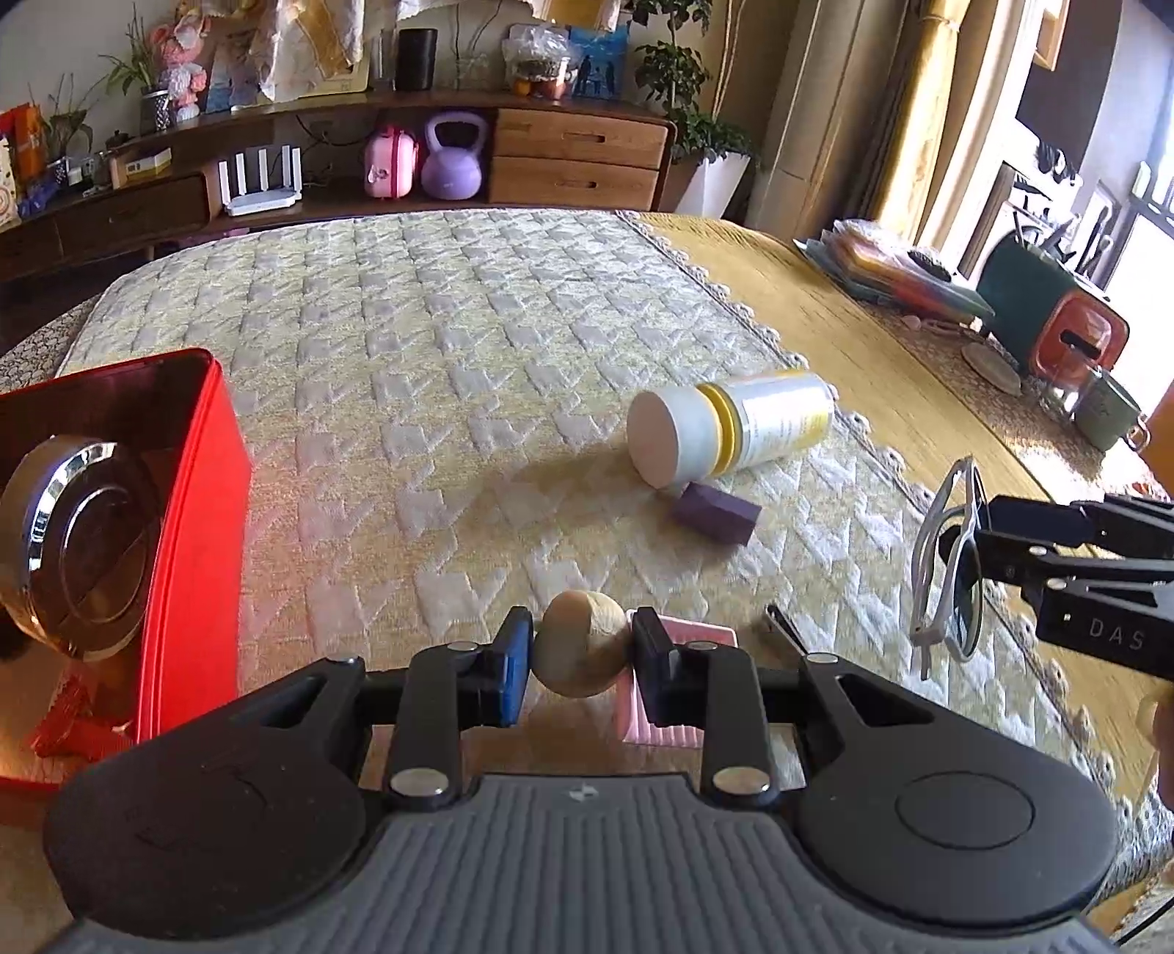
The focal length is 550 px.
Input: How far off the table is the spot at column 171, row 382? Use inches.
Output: 1.9 inches
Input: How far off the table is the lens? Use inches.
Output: 7.1 inches
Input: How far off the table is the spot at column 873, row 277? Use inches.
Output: 0.9 inches
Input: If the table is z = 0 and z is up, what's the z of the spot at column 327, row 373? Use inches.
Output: 0.0 inches
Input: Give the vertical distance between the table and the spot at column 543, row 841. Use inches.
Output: 4.6 inches
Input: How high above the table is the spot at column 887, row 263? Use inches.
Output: 1.6 inches
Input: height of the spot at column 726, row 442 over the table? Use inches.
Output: 1.3 inches
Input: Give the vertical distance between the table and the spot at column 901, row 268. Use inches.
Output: 1.7 inches
